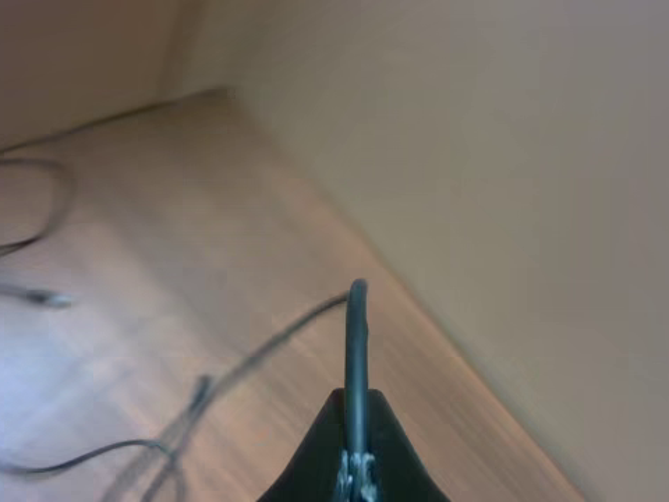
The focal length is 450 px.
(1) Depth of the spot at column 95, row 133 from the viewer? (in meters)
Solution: 0.561
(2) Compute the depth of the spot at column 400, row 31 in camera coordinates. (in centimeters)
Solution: 49.0
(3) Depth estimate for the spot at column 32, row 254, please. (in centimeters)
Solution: 46.5
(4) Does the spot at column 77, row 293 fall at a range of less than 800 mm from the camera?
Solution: yes
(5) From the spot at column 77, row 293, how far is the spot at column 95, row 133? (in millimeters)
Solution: 211
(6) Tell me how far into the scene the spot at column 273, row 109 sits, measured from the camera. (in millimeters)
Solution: 667
